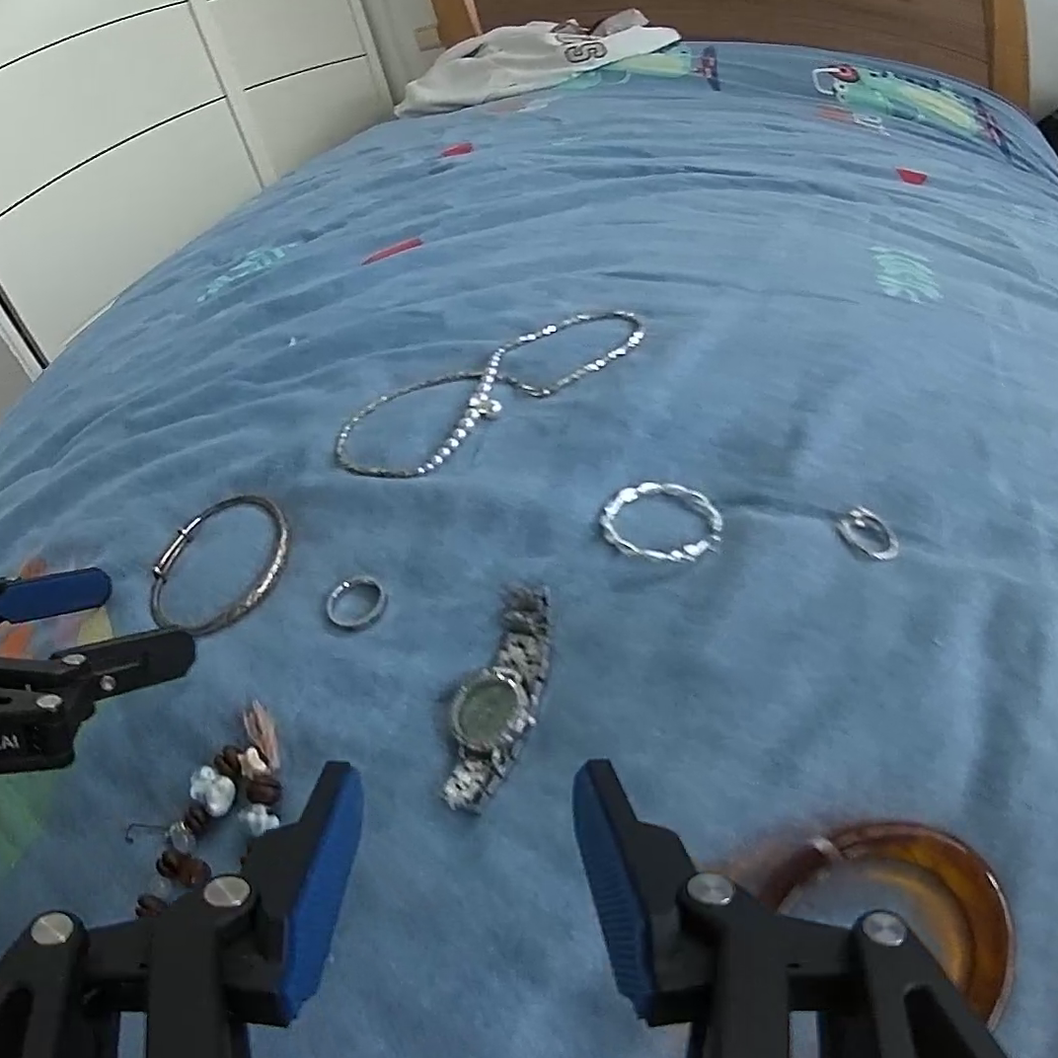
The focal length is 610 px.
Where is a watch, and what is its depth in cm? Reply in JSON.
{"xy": [495, 703], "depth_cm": 17.0}
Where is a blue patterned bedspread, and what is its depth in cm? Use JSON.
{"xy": [873, 288], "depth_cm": 24.9}
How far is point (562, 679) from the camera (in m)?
0.168
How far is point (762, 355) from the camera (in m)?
0.225
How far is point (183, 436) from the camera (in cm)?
29.7
